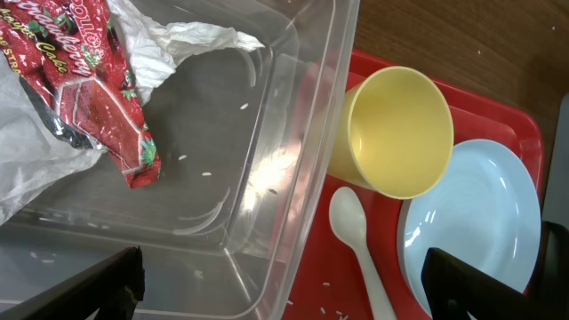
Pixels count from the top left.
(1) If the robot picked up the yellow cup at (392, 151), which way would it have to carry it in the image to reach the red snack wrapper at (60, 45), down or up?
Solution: up
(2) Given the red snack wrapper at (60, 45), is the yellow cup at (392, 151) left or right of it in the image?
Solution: right
